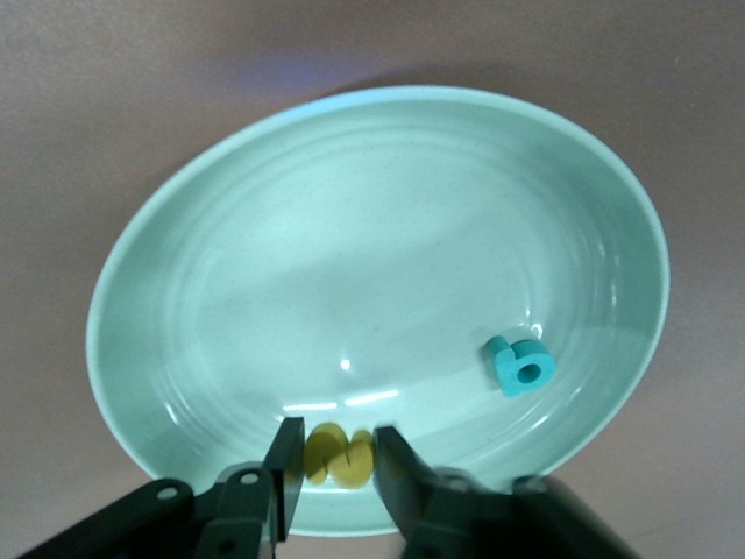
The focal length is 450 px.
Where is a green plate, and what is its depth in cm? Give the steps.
Position in the image: (385, 232)
Opposite edges: (95, 291), (669, 285)
Span in pixels = sqrt((669 - 95)^2 + (291 - 285)^2) = 574 px
Actual span ≈ 18.0 cm
Distance = focal length * actual span / span in pixels = 450 * 18.0 / 574 = 14.1 cm
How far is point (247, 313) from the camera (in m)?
0.16
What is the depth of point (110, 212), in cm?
13.9
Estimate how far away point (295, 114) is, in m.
0.10
